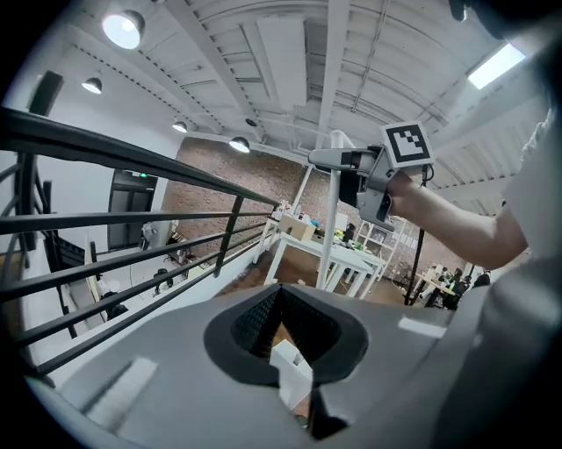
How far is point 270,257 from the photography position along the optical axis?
241.3cm

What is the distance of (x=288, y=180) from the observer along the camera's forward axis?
158.31 inches

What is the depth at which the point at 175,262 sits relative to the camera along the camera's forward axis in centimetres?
489.7

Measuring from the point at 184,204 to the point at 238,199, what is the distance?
200.34 inches

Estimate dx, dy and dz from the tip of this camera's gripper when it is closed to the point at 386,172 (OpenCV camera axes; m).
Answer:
(0.131, -0.118, 0.034)

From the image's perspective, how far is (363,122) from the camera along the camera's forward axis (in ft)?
6.35

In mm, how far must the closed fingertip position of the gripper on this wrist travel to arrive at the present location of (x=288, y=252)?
3009

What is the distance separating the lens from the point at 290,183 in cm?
402.0

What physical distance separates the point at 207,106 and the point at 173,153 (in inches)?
110.97

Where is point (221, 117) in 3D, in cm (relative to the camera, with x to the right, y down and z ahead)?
(-201.3, -347.4, 358.9)

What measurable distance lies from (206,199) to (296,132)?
3.76 meters

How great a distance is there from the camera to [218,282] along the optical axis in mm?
1144

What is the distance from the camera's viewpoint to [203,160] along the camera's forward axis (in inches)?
175.80

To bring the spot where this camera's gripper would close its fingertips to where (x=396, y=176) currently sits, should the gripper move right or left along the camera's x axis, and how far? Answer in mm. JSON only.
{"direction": "right", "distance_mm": 152}

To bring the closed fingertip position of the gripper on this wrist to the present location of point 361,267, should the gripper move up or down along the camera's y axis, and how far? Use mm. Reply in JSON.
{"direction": "down", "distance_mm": 341}

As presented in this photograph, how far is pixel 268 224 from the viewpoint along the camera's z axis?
188.6cm

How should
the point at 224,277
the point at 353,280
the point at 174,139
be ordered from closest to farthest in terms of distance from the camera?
1. the point at 224,277
2. the point at 353,280
3. the point at 174,139

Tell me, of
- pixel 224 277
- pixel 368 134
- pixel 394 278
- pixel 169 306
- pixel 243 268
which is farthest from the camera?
pixel 394 278

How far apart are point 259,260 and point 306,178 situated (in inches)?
109.16

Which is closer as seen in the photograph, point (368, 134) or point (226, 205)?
point (368, 134)

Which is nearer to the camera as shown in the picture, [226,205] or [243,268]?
[243,268]

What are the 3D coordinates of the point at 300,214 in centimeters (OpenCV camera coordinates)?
(26.9, -9.4, 185.9)

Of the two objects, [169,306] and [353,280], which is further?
[353,280]

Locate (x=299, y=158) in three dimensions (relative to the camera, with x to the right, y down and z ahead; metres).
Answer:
(0.534, -1.945, 3.873)

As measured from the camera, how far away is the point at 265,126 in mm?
3522

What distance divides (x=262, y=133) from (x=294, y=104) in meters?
2.30

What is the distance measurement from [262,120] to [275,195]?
2.24 meters
